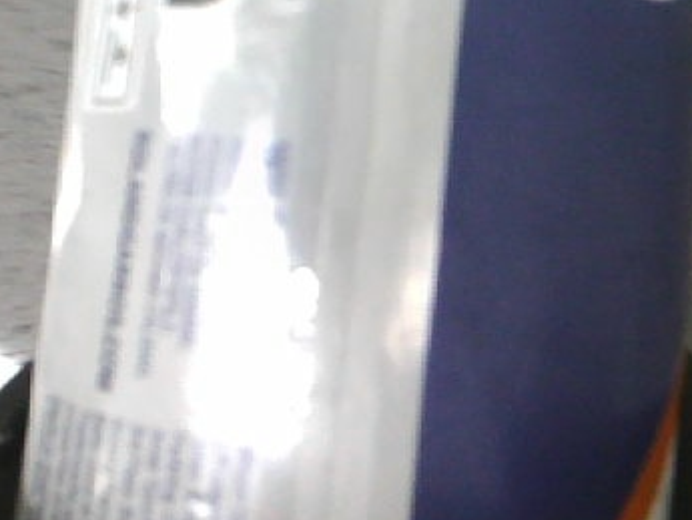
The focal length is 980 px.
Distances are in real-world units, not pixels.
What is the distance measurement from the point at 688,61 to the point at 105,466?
57 mm

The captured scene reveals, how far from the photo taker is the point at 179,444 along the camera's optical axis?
0.245 feet

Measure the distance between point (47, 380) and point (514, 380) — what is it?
3.9 centimetres

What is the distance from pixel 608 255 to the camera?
78 mm

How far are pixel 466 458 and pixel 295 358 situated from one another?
1.5 cm

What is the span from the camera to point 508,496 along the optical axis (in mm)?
76

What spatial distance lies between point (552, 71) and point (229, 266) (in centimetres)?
2.8

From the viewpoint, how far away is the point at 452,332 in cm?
7.2

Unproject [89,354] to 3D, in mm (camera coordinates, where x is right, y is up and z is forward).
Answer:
(-20, -7, 80)

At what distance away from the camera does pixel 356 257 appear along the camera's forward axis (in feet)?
0.23

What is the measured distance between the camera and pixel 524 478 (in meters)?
0.08

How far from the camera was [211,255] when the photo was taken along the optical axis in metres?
0.07

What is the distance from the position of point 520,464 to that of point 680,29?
0.04 meters

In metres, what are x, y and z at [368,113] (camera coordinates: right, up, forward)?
(0.002, 0.011, 0.070)

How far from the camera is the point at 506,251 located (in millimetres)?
73

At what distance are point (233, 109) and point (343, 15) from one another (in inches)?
0.43

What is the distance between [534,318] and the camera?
0.07m

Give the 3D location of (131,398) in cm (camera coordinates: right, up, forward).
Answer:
(-1.6, -1.0, 7.7)
